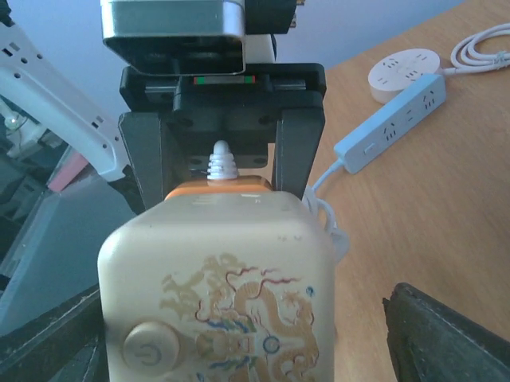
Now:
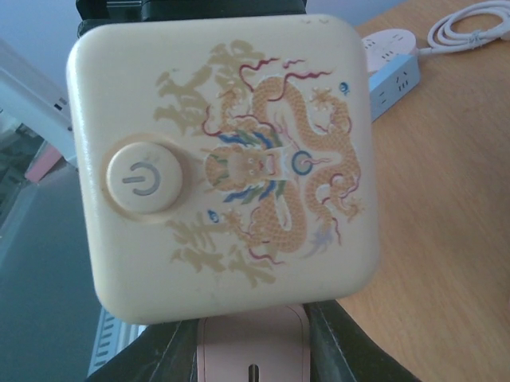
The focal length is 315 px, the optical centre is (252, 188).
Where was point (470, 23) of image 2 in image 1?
[493, 43]
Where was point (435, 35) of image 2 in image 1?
[458, 55]
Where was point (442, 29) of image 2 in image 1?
[465, 50]
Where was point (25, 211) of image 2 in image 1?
[48, 220]
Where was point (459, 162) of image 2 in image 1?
[489, 181]
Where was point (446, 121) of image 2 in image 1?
[473, 140]
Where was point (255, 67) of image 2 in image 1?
moved
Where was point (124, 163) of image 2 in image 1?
moved
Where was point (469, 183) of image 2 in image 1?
[500, 202]
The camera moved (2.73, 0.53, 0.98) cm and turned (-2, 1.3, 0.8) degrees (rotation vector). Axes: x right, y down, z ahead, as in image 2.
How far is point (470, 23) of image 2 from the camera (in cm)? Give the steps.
Match in image 1: (493, 43)
Lens distortion: small
Corrected for the turn = (493, 43) rotated by (2, -1.3, -0.8) degrees = (484, 29)
Parallax in x = 484 - 470 = 14 px
Pixels from centre = 484 - 252 = 232 px
Depth = (focal length · move right - pixels from centre · move ahead) / parallax = (315 · 2.73 - 232 · 0.98) / 14 = (859.95 - 227.36) / 14 = 632.59 / 14 = 45.2 cm
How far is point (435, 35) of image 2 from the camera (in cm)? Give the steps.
Match in image 1: (458, 55)
Lens distortion: small
Corrected for the turn = (458, 55) rotated by (2, -1.3, -0.8) degrees = (449, 41)
Parallax in x = 449 - 435 = 14 px
Pixels from centre = 449 - 252 = 197 px
Depth = (focal length · move right - pixels from centre · move ahead) / parallax = (315 · 2.73 - 197 · 0.98) / 14 = (859.95 - 193.06) / 14 = 666.89 / 14 = 47.6 cm
